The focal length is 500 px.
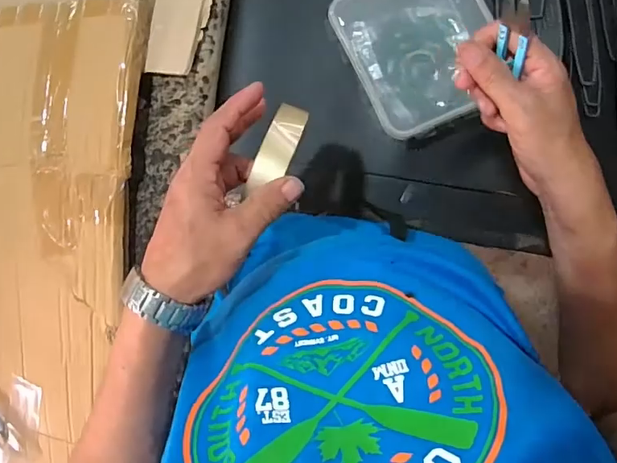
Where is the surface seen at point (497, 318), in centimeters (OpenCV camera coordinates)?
(13.3, 5.9, 32.6)

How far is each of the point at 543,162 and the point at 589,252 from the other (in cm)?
7.0

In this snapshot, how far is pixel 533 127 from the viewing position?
0.958 feet

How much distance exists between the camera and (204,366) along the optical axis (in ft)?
1.093

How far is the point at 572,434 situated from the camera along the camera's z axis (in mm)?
211

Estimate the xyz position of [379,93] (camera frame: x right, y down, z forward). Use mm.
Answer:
(76, -143, 497)

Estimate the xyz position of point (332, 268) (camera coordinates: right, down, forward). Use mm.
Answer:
(18, 27, 365)

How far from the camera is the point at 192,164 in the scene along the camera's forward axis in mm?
314

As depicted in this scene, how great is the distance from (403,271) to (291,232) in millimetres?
196

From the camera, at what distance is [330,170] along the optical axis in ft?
1.801

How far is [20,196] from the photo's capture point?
52.0cm

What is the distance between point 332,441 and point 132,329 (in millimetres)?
153

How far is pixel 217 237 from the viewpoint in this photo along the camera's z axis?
0.312 metres

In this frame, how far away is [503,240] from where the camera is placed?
0.549m

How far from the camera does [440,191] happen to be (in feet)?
1.854
